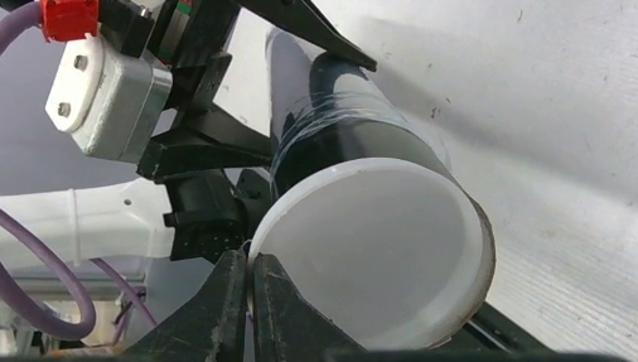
Of the spot at <496, 75> and the spot at <204, 92>, the more remote from the camera is the spot at <496, 75>.
Going straight from the spot at <204, 92> to the spot at <404, 86> covers 0.231 metres.
From the look of it, the spot at <189, 182> is 0.496 metres from the camera.
Looking through the camera, the spot at <95, 257> is about 0.462 metres away.
For the spot at <276, 11> versus the spot at <404, 86>, closer to the camera is the spot at <276, 11>.
A string stretched from the spot at <189, 182> to the spot at <276, 11> would measure 0.258 metres.
Measured from the camera, the spot at <561, 177> is 0.385 metres away.
